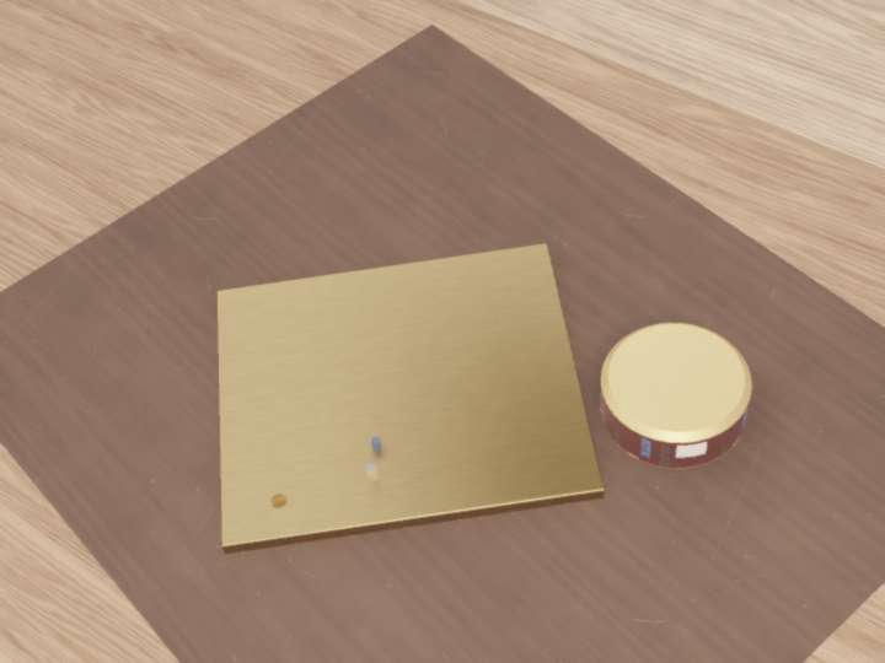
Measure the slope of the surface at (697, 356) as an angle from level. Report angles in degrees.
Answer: about 0 deg
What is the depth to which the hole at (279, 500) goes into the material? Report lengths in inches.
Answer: about 0.3 inches
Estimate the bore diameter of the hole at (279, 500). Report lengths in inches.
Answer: about 0.4 inches
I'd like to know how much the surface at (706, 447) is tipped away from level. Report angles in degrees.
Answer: about 90 deg
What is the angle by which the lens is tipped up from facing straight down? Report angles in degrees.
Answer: about 39 deg
